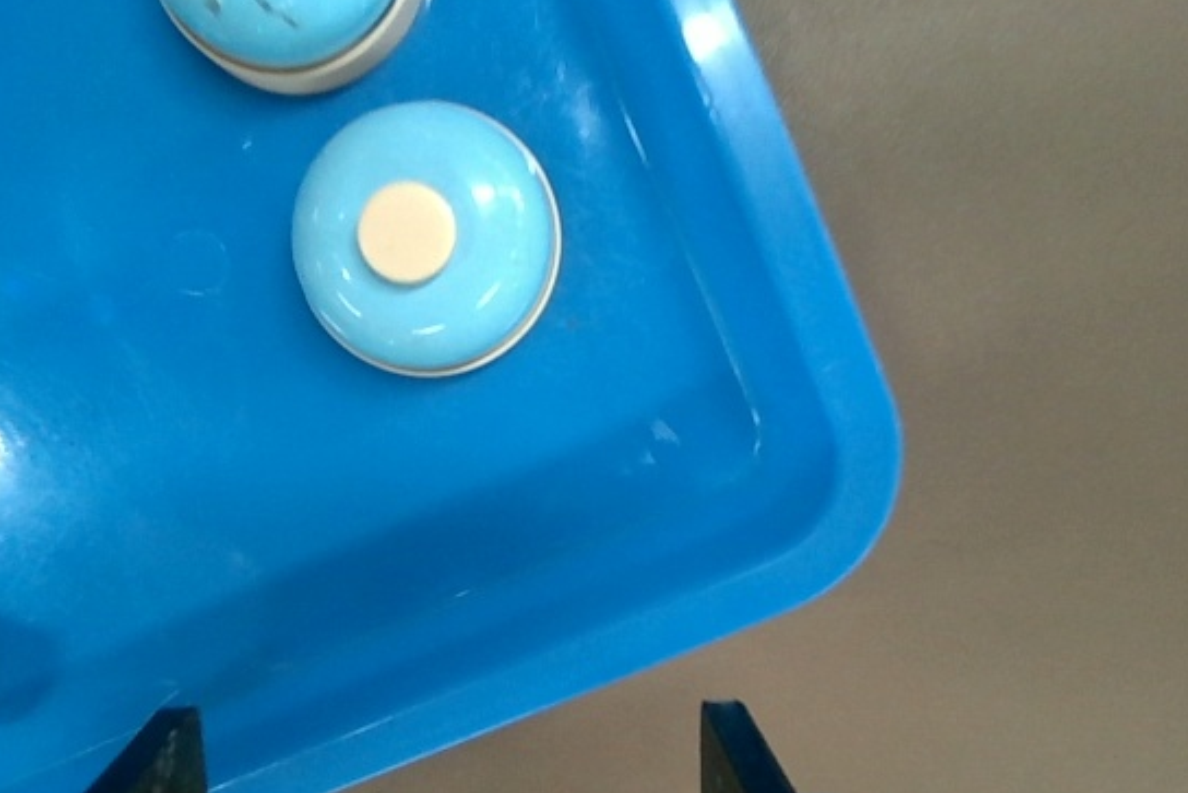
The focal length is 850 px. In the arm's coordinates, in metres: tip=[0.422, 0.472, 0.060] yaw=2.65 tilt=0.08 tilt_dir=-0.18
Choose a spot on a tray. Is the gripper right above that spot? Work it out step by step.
Tray: pixel (228, 518)
Going straight down, the gripper lands at: (480, 611)
Gap right in the picture ≈ -0.068 m
Gap up in the picture ≈ 0.024 m
Picture right, in the arm's axes = (cos(yaw), sin(yaw)) = (cos(2.65), sin(2.65)) = (-0.882, 0.472)
Picture up, in the arm's axes = (-sin(yaw), cos(yaw)) = (-0.472, -0.882)
Move = gap right × picture right + gap up × picture up = -0.068 × (-0.882, 0.472) + 0.024 × (-0.472, -0.882) = (0.049, -0.053) m
New position = tip + move = (0.422, 0.472) + (0.049, -0.053) = (0.471, 0.419) m
Length of the move = √(0.049² + (-0.053)²) = 0.072 m
Lined up (within 0.02 m)? 0.072 ≥ 0.02, so no
